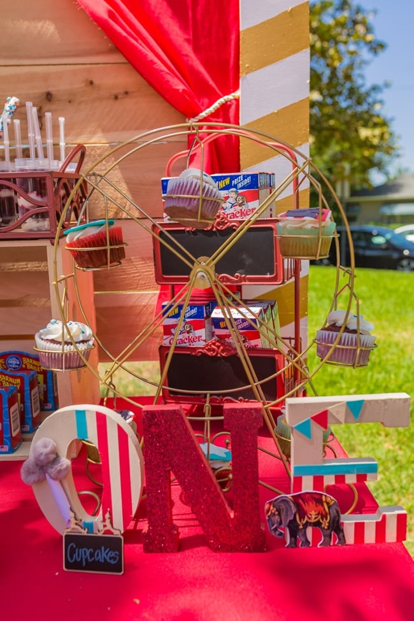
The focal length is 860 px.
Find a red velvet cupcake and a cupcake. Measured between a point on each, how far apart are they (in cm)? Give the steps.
Red velvet cupcake: at (96, 244), depth ≈ 103.8 cm
Cupcake: at (64, 344), depth ≈ 105.3 cm
Gap across the image ≈ 12.9 cm
Depth gap = 105.3 − 103.8 = 1.5 cm
Distance = √(gap across the image² + depth gap²) = √(12.9² + 1.5²) = 13.0 cm
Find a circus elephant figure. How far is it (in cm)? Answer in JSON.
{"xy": [305, 517], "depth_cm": 97.7}
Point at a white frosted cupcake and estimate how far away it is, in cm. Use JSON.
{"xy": [306, 232], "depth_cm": 100.1}
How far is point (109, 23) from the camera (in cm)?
139.0
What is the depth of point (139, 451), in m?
0.991
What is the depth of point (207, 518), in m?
0.981
